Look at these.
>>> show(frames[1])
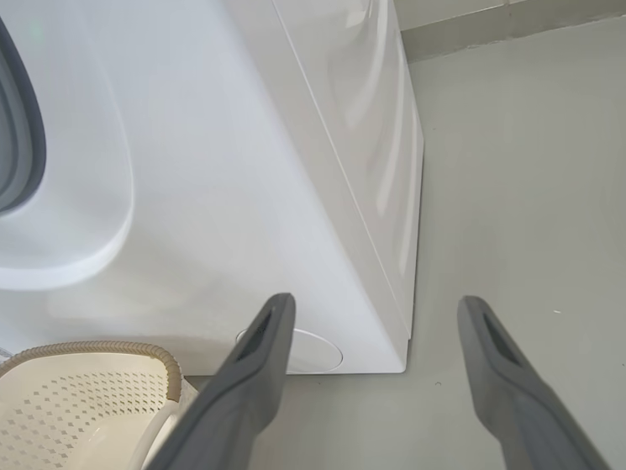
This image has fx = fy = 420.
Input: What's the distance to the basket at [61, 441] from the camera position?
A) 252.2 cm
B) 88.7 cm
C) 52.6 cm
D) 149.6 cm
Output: C) 52.6 cm
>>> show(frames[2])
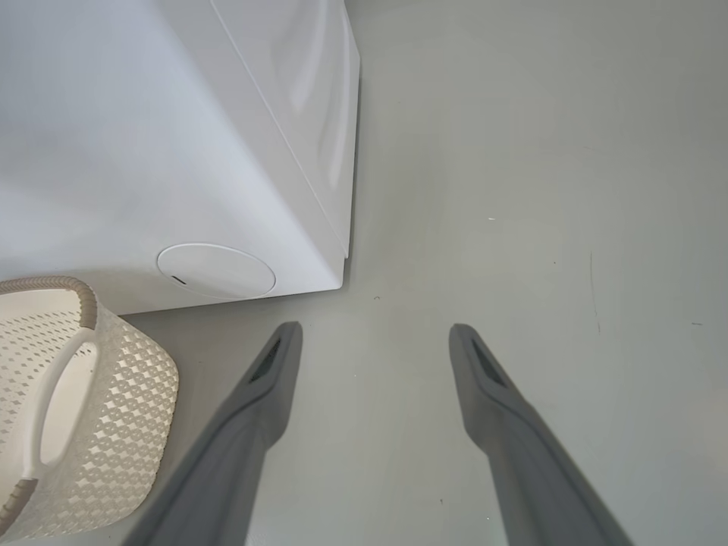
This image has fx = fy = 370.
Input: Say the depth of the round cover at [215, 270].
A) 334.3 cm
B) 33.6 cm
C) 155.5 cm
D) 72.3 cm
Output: B) 33.6 cm
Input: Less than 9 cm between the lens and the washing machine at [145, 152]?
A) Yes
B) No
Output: B) No
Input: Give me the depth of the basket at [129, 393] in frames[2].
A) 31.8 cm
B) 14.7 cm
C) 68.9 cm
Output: A) 31.8 cm
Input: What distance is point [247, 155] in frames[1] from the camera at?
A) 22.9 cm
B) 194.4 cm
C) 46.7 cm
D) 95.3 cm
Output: A) 22.9 cm
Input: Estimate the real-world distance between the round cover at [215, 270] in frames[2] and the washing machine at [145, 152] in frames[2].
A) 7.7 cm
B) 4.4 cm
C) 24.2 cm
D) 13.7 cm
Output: D) 13.7 cm
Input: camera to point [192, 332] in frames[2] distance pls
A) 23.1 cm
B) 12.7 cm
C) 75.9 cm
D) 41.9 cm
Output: D) 41.9 cm
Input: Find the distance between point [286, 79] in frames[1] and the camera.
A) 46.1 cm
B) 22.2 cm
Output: B) 22.2 cm
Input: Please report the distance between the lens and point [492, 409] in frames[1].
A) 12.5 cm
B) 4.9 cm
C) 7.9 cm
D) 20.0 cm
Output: C) 7.9 cm
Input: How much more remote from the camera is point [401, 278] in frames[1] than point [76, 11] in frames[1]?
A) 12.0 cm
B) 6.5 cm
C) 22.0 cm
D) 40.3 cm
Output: C) 22.0 cm
